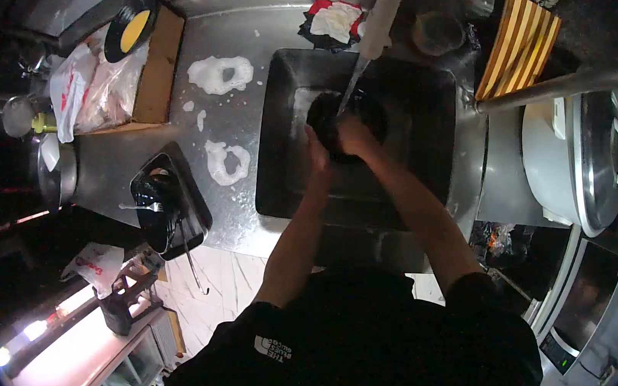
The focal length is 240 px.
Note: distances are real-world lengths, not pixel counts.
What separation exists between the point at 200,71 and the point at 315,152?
367mm

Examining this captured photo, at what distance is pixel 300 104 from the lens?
2.678ft

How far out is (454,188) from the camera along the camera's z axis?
0.490 meters

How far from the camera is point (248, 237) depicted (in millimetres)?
556

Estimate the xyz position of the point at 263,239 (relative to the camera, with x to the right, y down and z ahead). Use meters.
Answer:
(-0.109, 0.113, 0.555)

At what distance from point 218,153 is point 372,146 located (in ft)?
1.174

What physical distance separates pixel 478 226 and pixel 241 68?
1.043 metres

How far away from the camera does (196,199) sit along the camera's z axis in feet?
1.786

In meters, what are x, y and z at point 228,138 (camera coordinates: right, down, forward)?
(-0.191, -0.129, 0.524)

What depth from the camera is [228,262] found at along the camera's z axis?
1464 millimetres

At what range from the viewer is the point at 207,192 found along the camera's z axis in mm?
550

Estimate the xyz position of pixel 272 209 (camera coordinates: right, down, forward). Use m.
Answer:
(-0.134, 0.058, 0.845)

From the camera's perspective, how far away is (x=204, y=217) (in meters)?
0.551

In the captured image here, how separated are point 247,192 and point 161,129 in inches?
12.30

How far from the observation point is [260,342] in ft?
0.734

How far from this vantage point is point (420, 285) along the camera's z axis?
521 mm
